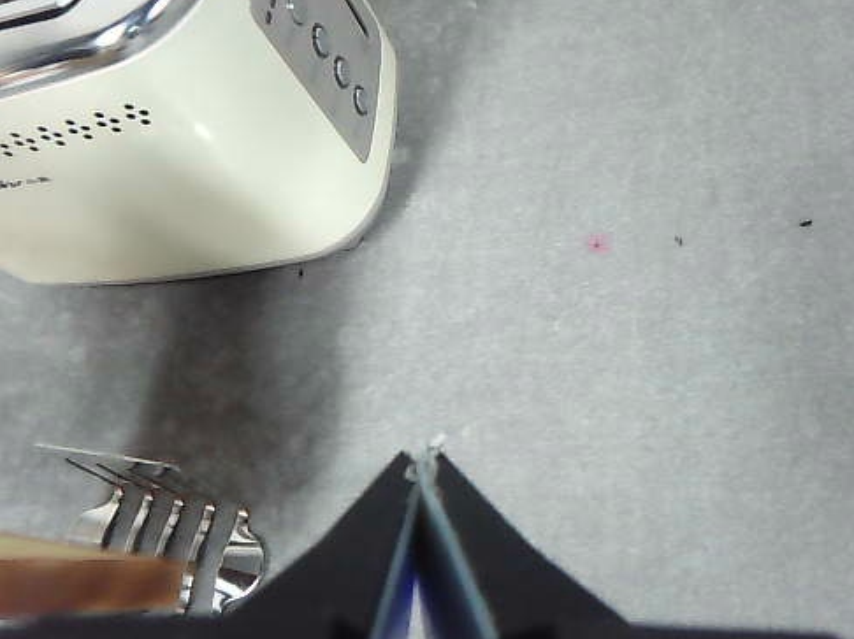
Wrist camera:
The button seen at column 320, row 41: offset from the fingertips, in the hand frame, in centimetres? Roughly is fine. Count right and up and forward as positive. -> [-5, +6, +24]
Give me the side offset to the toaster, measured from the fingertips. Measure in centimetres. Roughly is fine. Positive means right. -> -11
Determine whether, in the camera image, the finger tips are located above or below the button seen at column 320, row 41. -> below
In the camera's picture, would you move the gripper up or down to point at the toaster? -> up
